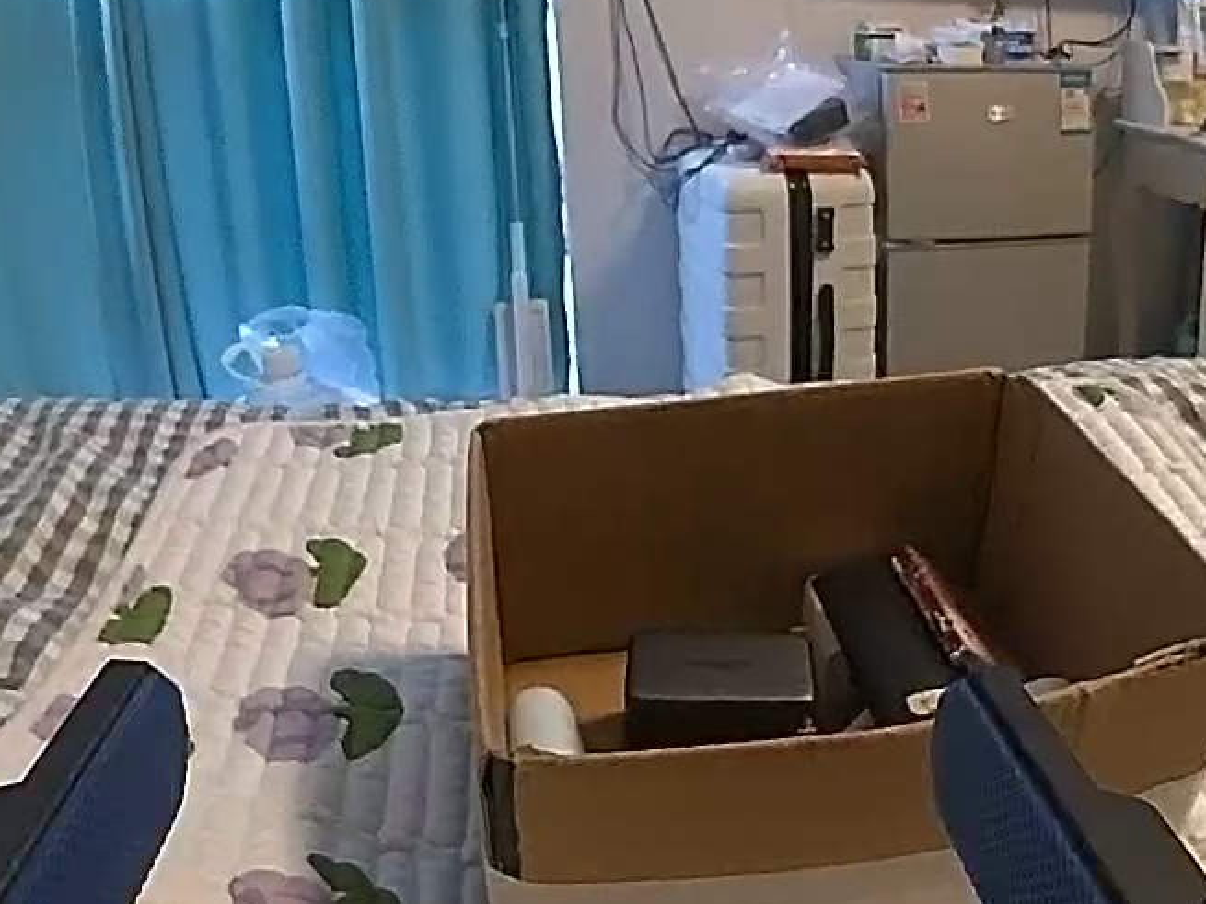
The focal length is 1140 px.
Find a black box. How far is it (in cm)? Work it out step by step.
Pixel: (693, 683)
Opposite edges: (626, 690), (812, 690)
Apparent size = 812 - 626 = 186 px
Real size ≈ 6.3 cm
Distance from the camera = focal length × real size / apparent size = 1140 × 6.3 / 186 = 38.6 cm
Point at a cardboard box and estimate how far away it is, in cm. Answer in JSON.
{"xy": [672, 875], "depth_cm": 25.9}
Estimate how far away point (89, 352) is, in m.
2.057
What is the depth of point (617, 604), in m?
0.443
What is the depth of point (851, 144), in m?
1.831
